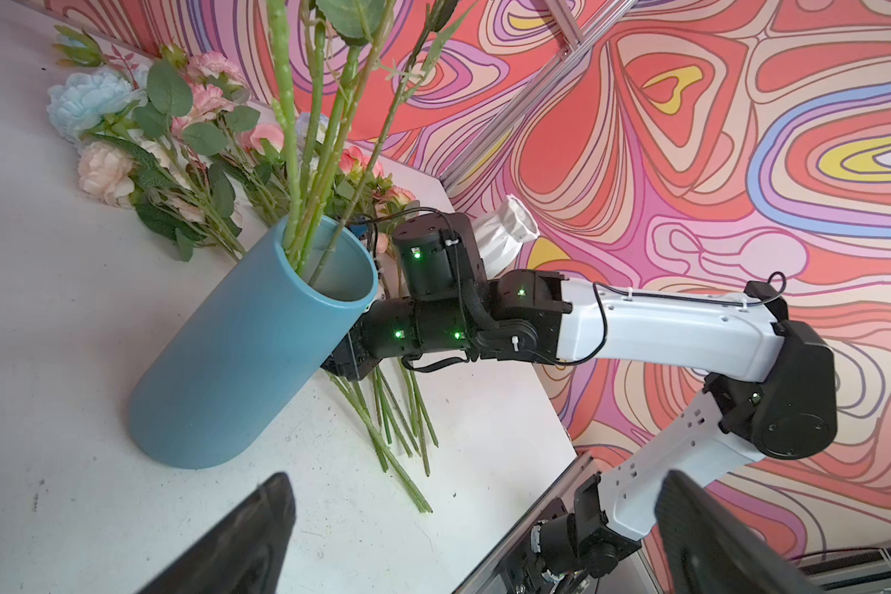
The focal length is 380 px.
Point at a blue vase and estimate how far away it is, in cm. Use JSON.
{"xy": [265, 330], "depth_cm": 21.9}
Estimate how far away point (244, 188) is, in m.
0.490
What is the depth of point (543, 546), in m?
0.505
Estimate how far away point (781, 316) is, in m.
0.350
